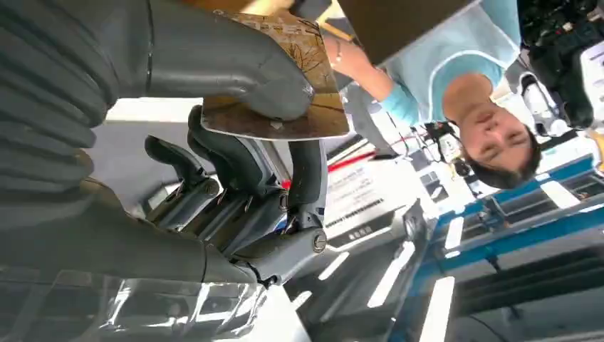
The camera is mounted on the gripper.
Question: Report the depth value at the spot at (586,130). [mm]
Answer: Depth: 1624 millimetres.

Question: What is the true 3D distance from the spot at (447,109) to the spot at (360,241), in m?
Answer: My estimate is 7.008 metres.

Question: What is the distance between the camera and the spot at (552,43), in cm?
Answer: About 162.7 centimetres.

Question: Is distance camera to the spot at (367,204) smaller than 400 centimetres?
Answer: No.

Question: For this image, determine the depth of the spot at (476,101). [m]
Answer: Somewhere near 0.831 metres.

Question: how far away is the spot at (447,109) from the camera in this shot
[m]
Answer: Close to 0.889 metres.

